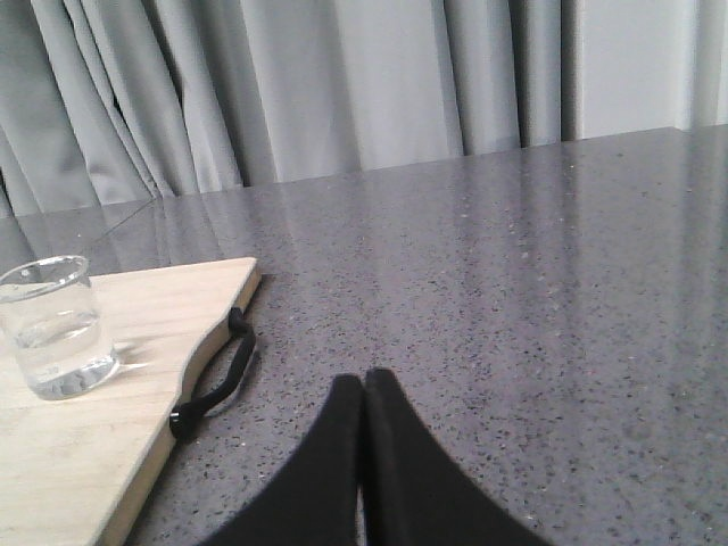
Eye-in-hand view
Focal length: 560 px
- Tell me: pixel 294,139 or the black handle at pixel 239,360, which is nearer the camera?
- Looks like the black handle at pixel 239,360.
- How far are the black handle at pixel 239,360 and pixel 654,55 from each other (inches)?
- roughly 24.8 inches
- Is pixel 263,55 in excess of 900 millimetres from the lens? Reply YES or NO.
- NO
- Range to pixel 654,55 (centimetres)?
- I'd say 67.4 centimetres.
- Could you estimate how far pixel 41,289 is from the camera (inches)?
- The depth is 10.8 inches.
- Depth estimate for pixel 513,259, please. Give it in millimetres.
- The camera is 404 millimetres from pixel 513,259.
